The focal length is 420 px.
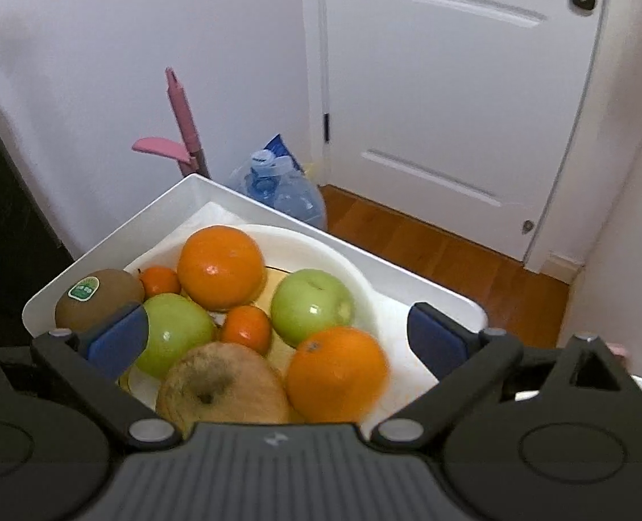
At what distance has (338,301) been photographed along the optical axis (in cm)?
26.1

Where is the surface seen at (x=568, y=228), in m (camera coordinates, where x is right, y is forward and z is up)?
(0.749, 1.119, 0.073)

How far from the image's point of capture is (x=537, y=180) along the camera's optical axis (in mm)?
1081

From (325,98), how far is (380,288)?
1.13 m

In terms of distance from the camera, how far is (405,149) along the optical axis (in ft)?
4.19

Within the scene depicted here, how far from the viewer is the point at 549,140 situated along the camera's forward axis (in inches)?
38.56

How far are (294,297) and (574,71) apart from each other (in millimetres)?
963

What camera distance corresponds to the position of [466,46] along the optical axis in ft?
3.08

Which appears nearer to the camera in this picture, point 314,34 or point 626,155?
point 626,155

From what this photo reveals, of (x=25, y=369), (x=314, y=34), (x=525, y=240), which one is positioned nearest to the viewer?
(x=25, y=369)

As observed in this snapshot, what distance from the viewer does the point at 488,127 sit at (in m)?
1.06

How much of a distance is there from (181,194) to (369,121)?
1.03m

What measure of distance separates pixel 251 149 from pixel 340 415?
1.08 m

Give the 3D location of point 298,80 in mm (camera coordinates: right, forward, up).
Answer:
(-63, 1230, 556)

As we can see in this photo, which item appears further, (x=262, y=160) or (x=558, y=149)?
(x=558, y=149)

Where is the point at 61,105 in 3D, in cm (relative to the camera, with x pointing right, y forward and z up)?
(-46.7, 62.6, 27.2)

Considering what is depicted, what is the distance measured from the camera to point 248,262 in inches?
11.20

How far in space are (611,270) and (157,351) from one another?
3.345ft

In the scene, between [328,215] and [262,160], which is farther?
[328,215]

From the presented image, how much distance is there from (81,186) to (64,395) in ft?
2.69

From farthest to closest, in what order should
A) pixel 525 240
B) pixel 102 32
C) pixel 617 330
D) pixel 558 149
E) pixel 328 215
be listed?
pixel 328 215 > pixel 525 240 > pixel 558 149 > pixel 617 330 > pixel 102 32

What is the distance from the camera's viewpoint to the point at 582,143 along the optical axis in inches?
36.49

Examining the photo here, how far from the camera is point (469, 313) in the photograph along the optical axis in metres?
0.28
